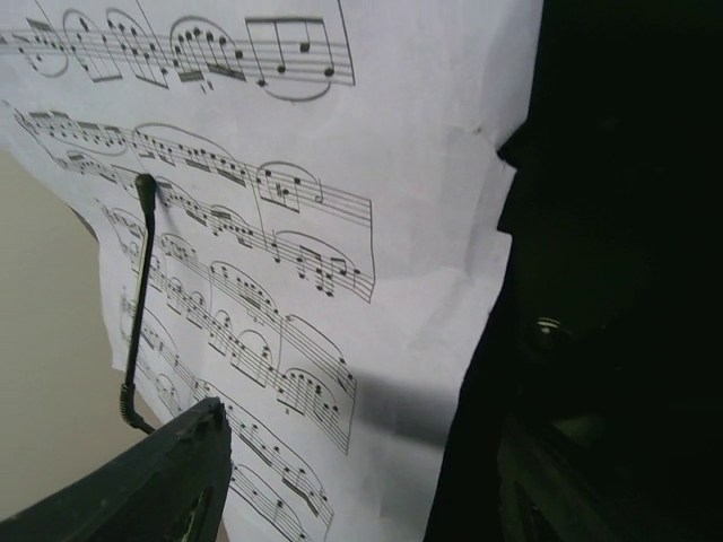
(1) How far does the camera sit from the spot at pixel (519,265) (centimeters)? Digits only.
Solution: 7.0
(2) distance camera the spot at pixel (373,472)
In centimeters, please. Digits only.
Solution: 11.1
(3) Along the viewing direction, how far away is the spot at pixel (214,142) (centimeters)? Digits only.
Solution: 10.5
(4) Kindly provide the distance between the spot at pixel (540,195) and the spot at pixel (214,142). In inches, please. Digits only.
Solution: 3.0
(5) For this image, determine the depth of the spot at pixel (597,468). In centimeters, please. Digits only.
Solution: 6.7
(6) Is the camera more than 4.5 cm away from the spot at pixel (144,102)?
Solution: Yes.
